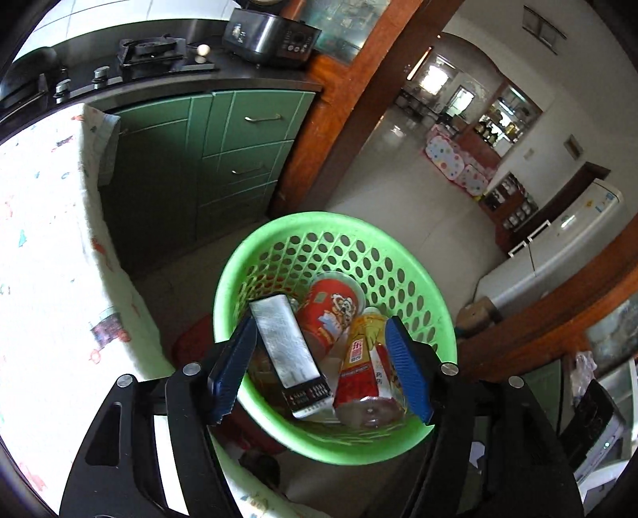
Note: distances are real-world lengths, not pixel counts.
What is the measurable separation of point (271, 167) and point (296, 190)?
0.593 feet

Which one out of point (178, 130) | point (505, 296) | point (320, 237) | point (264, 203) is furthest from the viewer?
point (505, 296)

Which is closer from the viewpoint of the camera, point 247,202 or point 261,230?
point 261,230

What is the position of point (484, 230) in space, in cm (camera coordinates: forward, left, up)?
(272.1, -214.6, 34.9)

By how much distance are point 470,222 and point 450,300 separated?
154.2cm

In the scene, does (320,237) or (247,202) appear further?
(247,202)

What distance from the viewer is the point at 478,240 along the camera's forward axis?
7.975ft

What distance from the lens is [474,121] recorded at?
3360mm

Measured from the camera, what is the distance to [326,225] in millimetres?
293

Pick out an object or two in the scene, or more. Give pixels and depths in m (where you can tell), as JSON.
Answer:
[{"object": "green perforated basket", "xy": [398, 247], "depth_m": 0.316}, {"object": "red snack cup", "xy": [330, 314], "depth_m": 0.292}, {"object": "stove", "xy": [151, 52]}, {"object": "silver-and-black box", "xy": [285, 351], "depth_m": 0.227}, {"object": "cooker", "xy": [271, 36]}, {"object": "patterned cloth", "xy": [48, 247]}]

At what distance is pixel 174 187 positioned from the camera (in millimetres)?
622

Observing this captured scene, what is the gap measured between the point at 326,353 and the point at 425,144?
4.399 metres

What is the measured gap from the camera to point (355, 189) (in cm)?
183.1

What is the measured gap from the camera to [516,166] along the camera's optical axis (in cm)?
271.6

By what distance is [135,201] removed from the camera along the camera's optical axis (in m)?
0.529

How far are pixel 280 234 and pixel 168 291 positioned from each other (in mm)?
813

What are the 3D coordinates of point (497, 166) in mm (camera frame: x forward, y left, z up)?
(3139, -2950, 1527)

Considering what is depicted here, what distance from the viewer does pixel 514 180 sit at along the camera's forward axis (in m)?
2.796
